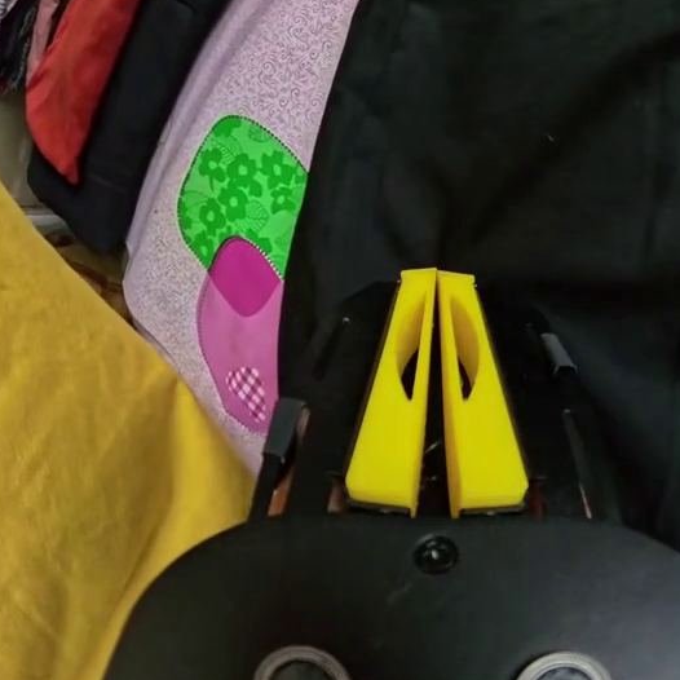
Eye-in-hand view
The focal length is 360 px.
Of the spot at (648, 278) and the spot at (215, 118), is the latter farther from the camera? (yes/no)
Yes.
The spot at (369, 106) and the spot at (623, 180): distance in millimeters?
135
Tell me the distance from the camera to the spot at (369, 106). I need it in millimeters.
168
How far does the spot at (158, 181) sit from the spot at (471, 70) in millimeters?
316
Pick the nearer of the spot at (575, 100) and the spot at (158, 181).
spot at (575, 100)
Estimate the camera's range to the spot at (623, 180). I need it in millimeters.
105
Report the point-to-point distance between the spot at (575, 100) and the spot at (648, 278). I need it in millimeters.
83
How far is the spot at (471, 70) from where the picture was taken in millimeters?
132
